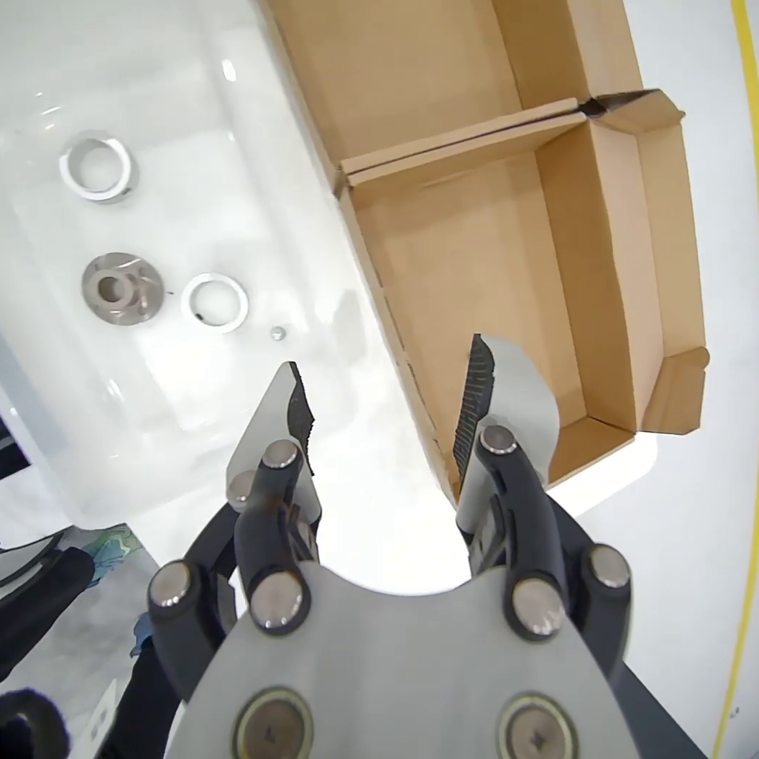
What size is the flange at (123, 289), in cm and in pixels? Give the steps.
Real size ≈ 5.6 cm
Edge pixels: (123, 253), (123, 325)
Apparent size = 325 − 253 = 72 px
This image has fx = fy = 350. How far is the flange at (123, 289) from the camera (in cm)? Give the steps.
Distance from the camera = focal length × real size / apparent size = 350 × 5.6 / 72 = 27.2 cm
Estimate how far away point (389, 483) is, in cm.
37.0
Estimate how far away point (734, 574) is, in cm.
196.0
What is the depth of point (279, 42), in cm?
21.3
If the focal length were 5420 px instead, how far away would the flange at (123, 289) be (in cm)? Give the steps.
Distance from the camera = focal length × real size / apparent size = 5420 × 5.6 / 72 = 421.6 cm
